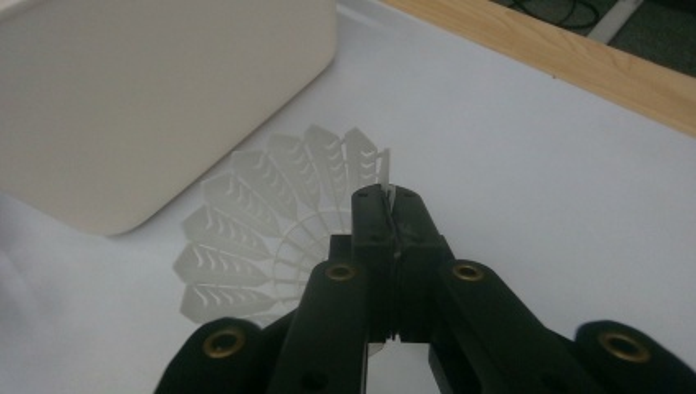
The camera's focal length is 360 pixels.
[INFO] estimated 3D distance, the point at (672, 153) to the shuttlecock @ (279, 225) (centimeters): 28.3
[INFO] distant one of the shuttlecock @ (279, 225), the point at (201, 63): point at (201, 63)
[INFO] depth order the point at (22, 158) vs the point at (465, 166) - farther: point at (465, 166)
[INFO] depth of the point at (35, 102) (centimeters): 14.4
[INFO] estimated depth of the point at (458, 48) (centimeters): 31.9
[INFO] excess range of the point at (672, 153) relative to the point at (96, 104) (centimeters): 9.2
